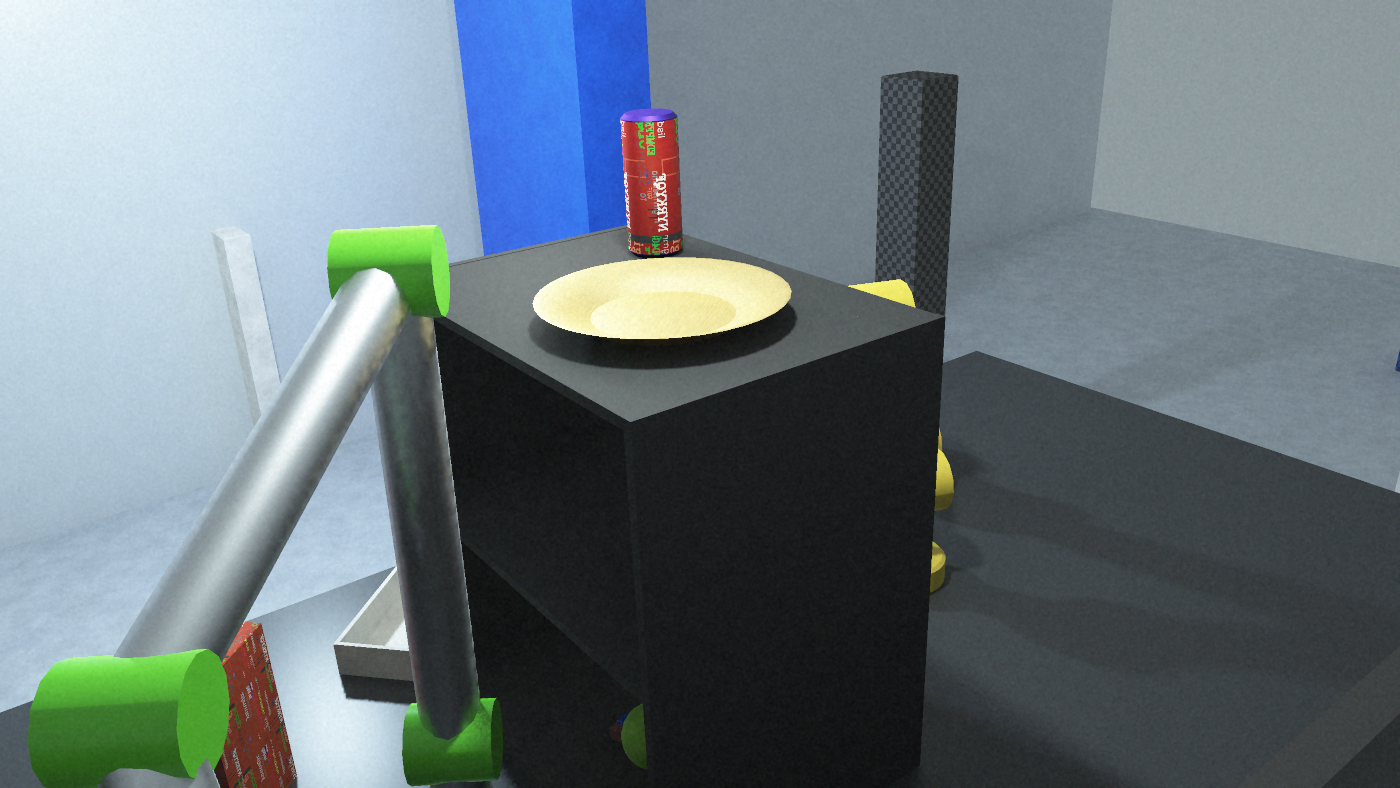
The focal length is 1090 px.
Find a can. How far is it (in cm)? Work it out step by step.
Pixel: (652, 182)
Endpoints: (625, 184), (679, 182)
Size in the image = √((679 - 625)² + (184 - 182)²) = 54 px
Real size ≈ 5.0 cm
Distance = focal length × real size / size in the image = 1090 × 5.0 / 54 = 100.9 cm
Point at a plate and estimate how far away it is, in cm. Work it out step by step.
Pixel: (662, 299)
Endpoints: (534, 308), (790, 295)
Size in the image = √((790 - 534)² + (308 - 295)²) = 256 px
Real size ≈ 20.3 cm
Distance = focal length × real size / size in the image = 1090 × 20.3 / 256 = 86.4 cm
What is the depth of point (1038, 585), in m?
1.315
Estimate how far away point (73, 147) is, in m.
2.665
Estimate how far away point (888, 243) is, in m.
2.725
